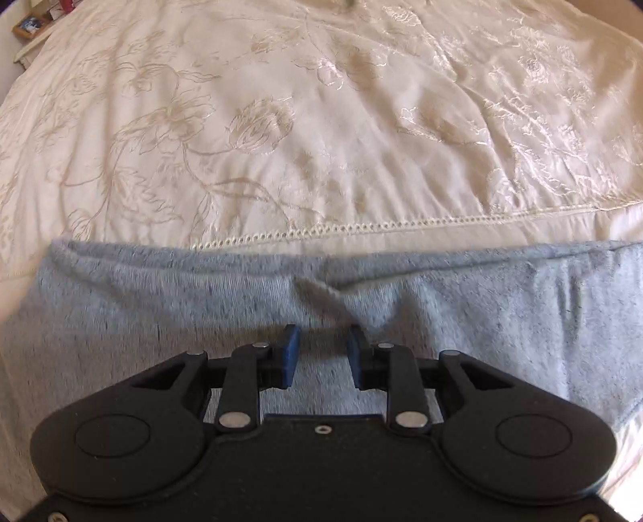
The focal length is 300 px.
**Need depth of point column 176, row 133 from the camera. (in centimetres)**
About 20.2 cm.

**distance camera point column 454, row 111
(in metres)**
About 0.216 m.

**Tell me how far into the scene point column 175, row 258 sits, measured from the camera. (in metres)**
About 0.160 m.

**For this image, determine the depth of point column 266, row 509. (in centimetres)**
About 3.7 cm.

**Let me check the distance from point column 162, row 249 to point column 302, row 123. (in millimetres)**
About 133 mm.

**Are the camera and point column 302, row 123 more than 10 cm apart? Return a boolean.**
True

